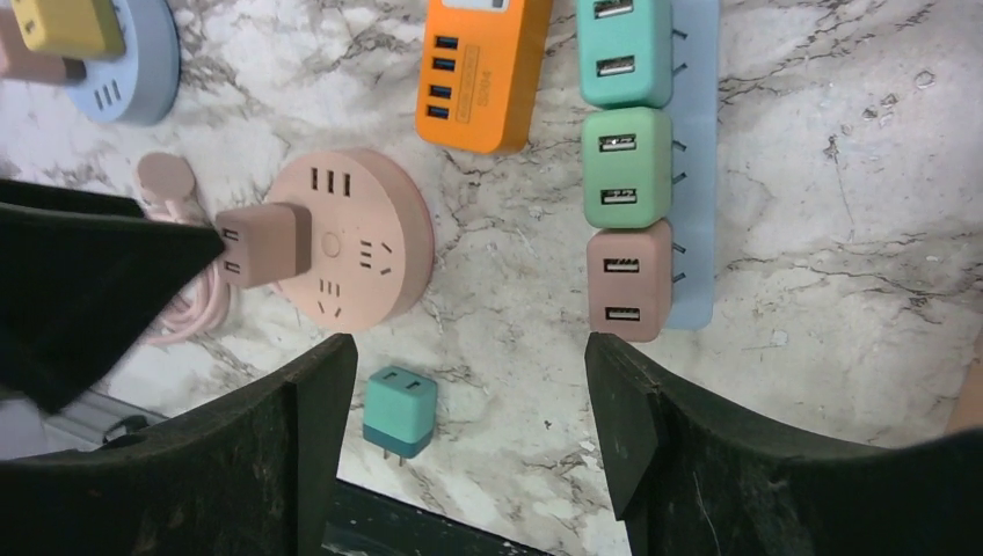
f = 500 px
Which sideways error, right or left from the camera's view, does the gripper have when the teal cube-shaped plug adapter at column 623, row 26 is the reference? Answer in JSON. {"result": "left"}
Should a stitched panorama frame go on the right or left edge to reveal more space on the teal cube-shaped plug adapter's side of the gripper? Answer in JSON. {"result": "right"}
